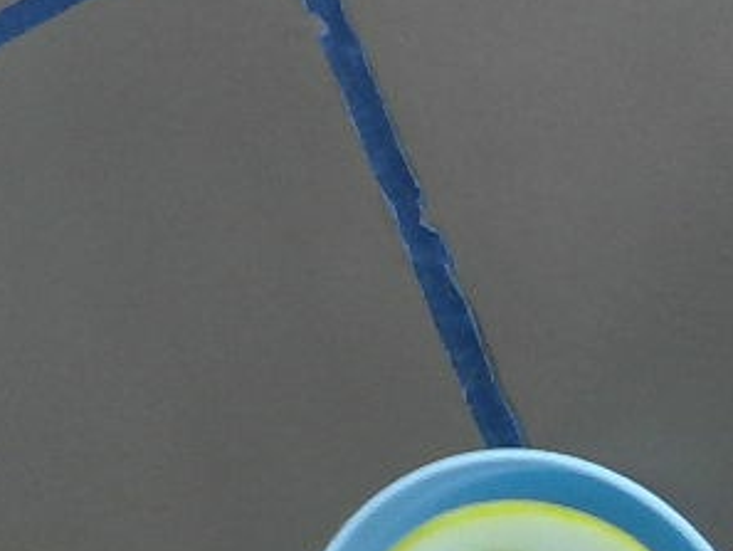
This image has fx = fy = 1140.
**Find the depth of the surface at (418,127). (Unit: inches) Number only.**
11.1

**Find the depth of the surface at (329,483). (Unit: inches) Number only.**
11.1

**Find the depth of the surface at (415,184). (Unit: inches) Number only.**
11.1

**Find the depth of the surface at (1,275). (Unit: inches) Number only.**
12.4

**Find the depth of the surface at (238,38). (Unit: inches) Number only.**
11.8

